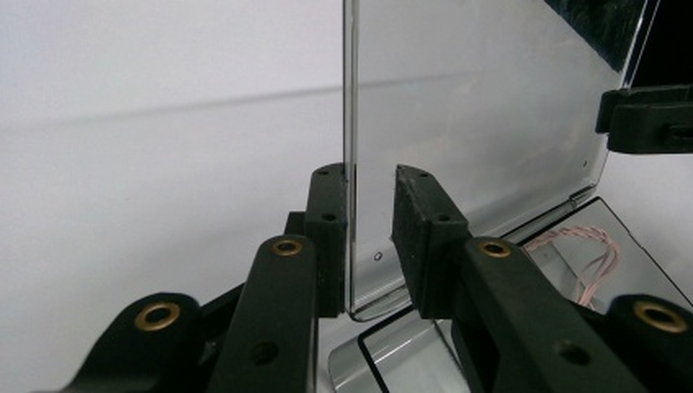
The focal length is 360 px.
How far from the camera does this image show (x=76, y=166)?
0.155 m

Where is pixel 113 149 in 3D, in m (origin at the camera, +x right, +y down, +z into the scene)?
(-0.109, -0.022, 0.165)

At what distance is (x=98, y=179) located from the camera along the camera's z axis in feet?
0.512

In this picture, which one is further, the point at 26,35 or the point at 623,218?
the point at 623,218

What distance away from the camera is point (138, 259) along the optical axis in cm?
14.6

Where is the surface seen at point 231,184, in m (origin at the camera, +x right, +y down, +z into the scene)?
(-0.058, -0.006, 0.178)

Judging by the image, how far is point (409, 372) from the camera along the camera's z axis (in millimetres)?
160

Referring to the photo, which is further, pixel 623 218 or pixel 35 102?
pixel 623 218

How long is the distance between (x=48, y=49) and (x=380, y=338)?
0.218 meters

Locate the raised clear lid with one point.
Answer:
[474, 123]

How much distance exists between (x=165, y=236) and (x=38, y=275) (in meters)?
0.044

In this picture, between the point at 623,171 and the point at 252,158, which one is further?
the point at 623,171

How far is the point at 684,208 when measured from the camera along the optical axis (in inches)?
13.24

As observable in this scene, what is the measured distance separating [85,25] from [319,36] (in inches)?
5.75

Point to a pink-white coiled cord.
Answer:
(613,257)

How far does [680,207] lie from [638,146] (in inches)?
9.60

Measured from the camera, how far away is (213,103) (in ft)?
0.655

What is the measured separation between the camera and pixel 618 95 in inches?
7.27

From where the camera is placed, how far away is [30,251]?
13.3 cm
